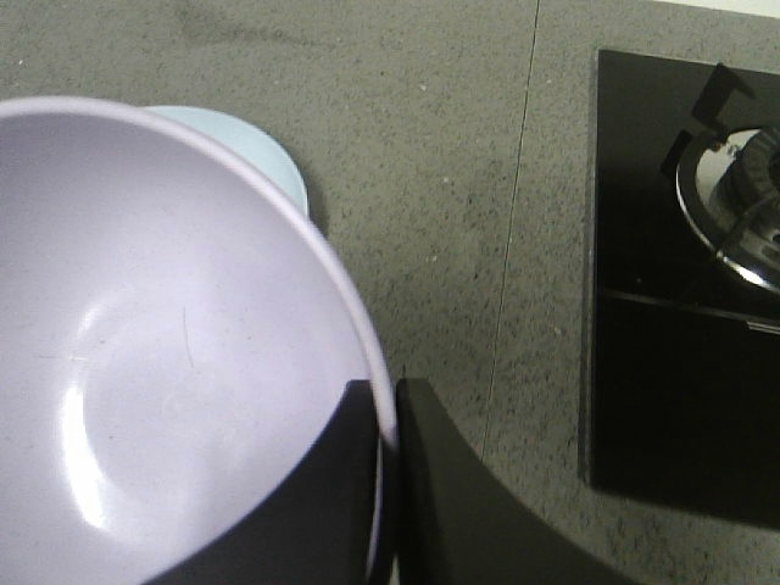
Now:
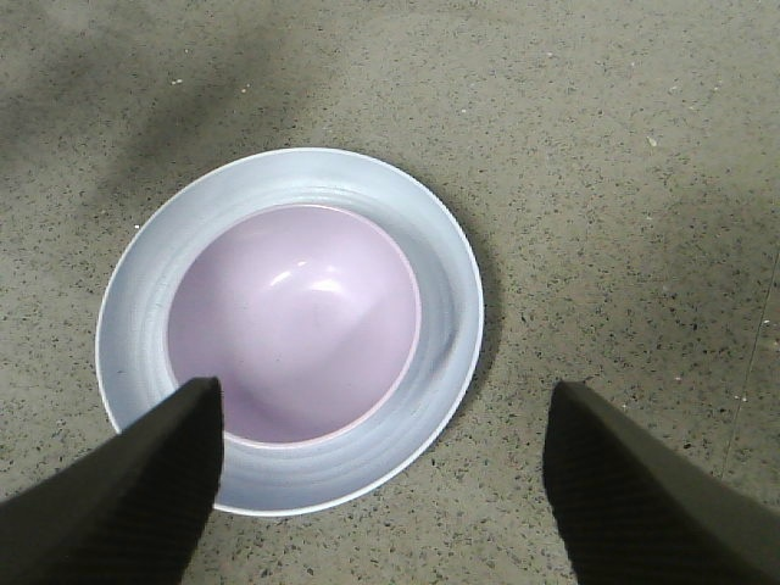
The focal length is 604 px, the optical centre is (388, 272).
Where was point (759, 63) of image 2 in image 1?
[490, 32]
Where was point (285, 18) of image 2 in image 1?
[111, 33]
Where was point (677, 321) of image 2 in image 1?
[455, 196]
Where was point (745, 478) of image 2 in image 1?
[516, 283]
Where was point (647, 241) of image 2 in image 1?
[428, 150]
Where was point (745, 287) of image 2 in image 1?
[499, 168]
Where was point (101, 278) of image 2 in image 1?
out of view
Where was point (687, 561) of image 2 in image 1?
on the gripper
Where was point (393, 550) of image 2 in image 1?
hidden
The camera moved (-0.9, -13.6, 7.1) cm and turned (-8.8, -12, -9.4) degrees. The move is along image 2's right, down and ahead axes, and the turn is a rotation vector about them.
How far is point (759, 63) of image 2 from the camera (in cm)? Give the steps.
In image 1: (490, 32)
Lens distortion: small
Without the rotation = (490, 32) rotated by (8.8, 12, 9.4) degrees = (694, -70)
Shift in y = -70 - 63 = -133 px
Pixels from centre = -70 - 272 = -342 px
Depth = (focal length * move down - pixels from centre * move ahead) / shift = (604 * (-13.6) - (-342) * 7.1) / (-133) = (-8214.4 - (-2428.2)) / (-133) = -5786.2 / (-133) = 43.5 cm
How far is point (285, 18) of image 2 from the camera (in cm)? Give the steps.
In image 1: (111, 33)
Lens distortion: small
Without the rotation = (111, 33) rotated by (8.8, 12, 9.4) degrees = (286, -95)
Shift in y = -95 - 18 = -113 px
Pixels from centre = -95 - 272 = -367 px
Depth = (focal length * move down - pixels from centre * move ahead) / shift = (604 * (-13.6) - (-367) * 7.1) / (-113) = (-8214.4 - (-2605.7)) / (-113) = -5608.7 / (-113) = 49.6 cm
